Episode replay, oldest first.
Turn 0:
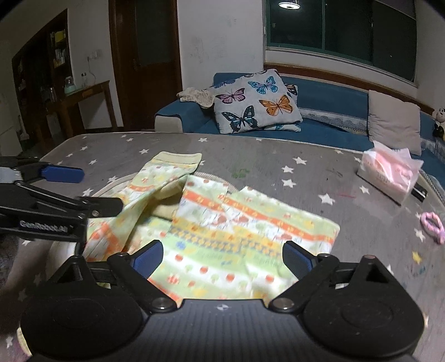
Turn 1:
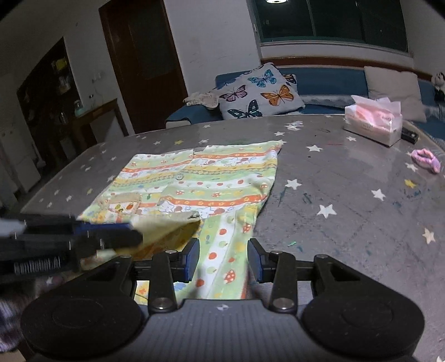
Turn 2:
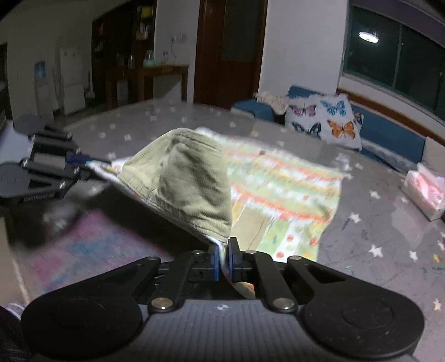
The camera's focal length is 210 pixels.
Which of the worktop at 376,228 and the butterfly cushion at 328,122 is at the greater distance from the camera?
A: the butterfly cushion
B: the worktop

A

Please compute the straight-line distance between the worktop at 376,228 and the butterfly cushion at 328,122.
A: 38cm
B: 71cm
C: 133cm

C

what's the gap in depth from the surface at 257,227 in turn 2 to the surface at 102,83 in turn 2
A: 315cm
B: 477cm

A

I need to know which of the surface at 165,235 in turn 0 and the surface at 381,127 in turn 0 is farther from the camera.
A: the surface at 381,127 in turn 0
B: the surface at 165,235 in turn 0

A

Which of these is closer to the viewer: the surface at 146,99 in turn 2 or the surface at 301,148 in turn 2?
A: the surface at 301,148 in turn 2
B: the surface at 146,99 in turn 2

A

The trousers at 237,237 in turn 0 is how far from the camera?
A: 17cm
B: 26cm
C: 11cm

B

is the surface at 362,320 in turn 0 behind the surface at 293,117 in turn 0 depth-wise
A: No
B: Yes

A

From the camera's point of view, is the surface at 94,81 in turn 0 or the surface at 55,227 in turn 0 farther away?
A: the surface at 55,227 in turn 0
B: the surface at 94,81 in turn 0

B

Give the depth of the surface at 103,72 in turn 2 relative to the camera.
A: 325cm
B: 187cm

A

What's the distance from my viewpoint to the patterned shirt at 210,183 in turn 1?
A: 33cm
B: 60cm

A

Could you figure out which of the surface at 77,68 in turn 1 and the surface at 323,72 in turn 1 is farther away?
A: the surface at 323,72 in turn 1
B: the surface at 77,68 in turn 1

B

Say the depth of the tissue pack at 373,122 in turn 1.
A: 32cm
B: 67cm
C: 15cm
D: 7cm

A

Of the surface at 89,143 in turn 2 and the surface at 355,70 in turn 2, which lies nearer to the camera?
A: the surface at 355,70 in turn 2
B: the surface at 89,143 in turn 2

B

